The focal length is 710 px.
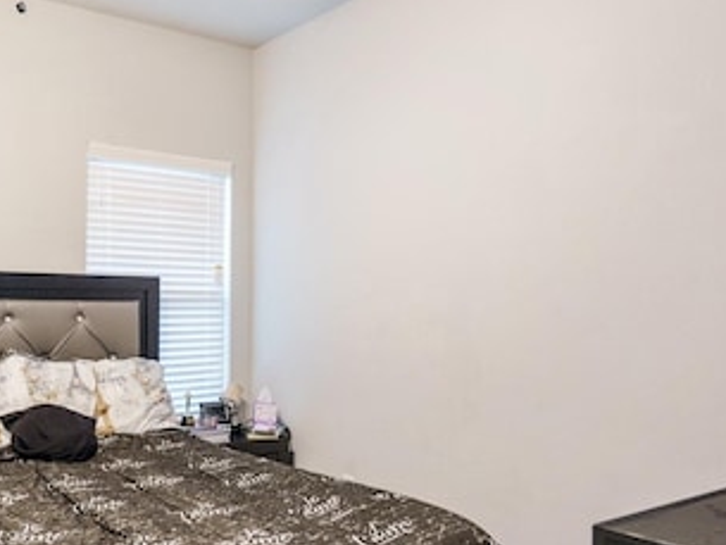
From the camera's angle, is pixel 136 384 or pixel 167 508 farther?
pixel 136 384

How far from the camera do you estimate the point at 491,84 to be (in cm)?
314

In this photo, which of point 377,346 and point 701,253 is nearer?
point 701,253

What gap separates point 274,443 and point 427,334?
1.10 metres

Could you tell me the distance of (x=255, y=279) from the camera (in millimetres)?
4253

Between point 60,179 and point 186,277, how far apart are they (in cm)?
92

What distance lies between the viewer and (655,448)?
2.60m

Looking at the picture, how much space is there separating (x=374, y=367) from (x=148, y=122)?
181cm

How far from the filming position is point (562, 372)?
9.37 feet

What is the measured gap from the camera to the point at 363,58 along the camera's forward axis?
3.67 m

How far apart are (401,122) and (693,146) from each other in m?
1.30

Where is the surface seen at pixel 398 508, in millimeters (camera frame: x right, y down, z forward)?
(94, 698, 2131)

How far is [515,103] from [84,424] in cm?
212

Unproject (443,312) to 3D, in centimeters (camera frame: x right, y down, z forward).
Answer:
(33, 18, 325)

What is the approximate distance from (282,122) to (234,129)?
0.32 m

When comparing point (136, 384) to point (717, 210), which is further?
point (136, 384)

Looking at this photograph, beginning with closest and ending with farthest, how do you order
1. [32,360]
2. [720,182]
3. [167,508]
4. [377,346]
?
[167,508], [720,182], [32,360], [377,346]

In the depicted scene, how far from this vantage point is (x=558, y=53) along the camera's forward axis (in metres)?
2.93

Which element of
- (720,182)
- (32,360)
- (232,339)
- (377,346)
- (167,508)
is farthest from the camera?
(232,339)

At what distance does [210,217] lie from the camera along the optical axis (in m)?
4.15

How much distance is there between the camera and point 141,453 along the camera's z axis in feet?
8.87

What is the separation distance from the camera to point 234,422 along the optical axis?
3.92 metres

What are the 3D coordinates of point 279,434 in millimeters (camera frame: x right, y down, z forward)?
(-467, 889, 3849)
